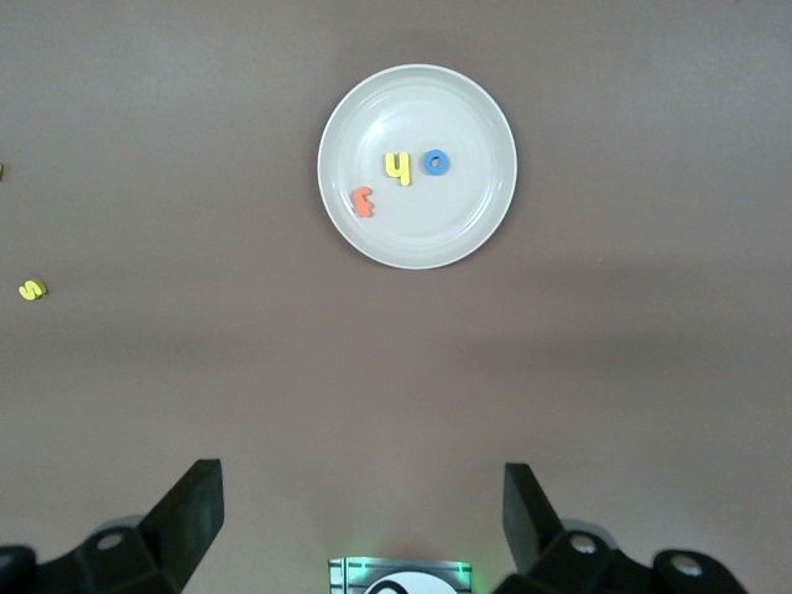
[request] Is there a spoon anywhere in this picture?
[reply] No, there is no spoon in view.
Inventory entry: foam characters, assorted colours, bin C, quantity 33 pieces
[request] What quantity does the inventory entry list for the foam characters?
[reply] The entry lists 33 pieces.
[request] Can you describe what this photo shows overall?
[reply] A round, pale plate holding a few small colourful character-shaped pieces sits on a plain grey-brown surface. Another small yellow piece lies off to the left, with a bit of yellow at the left edge. Dark gripper parts and a glowing greenish device show along the bottom.
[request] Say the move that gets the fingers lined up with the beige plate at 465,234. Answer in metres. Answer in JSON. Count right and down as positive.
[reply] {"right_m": 0.085, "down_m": -0.087}
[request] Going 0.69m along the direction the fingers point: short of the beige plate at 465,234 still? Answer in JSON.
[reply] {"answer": false}
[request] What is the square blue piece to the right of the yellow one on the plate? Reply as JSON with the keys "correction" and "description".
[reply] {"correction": "The blue piece is not square; it is a rounded ring.", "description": "a blue piece shaped like the letter O or a zero"}
